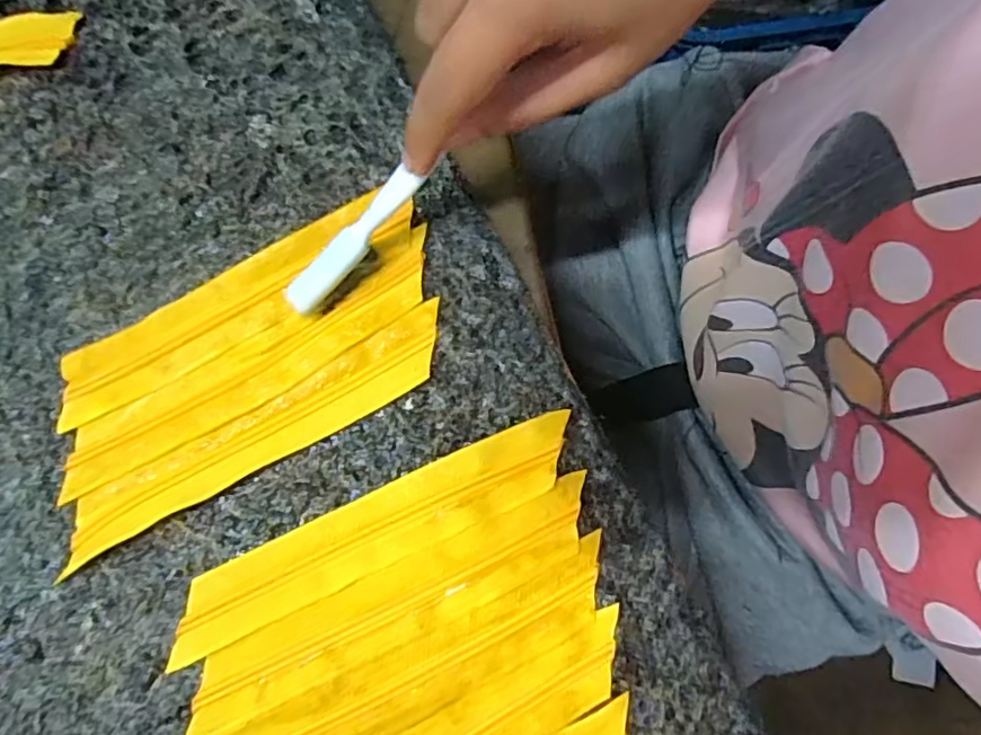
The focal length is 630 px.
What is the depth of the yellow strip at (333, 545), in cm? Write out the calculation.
Endpoints: (178, 628), (562, 436)
Actual span ~ 17.2 cm
Apparent span = sqrt((562 - 178)**2 + (628 - 436)**2) = 429 px
Depth = focal length * actual span / apparent span = 630 * 17.2 / 429 = 25.3 cm
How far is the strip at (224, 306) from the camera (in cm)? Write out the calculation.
Endpoints: (60, 371), (368, 205)
Actual span ~ 14.9 cm
Apparent span = sqrt((368 - 60)**2 + (371 - 205)**2) = 350 px
Depth = focal length * actual span / apparent span = 630 * 14.9 / 350 = 26.8 cm
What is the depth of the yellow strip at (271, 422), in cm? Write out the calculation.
Endpoints: (69, 556), (436, 335)
Actual span ~ 17.5 cm
Apparent span = sqrt((436 - 69)**2 + (556 - 335)**2) = 428 px
Depth = focal length * actual span / apparent span = 630 * 17.5 / 428 = 25.8 cm
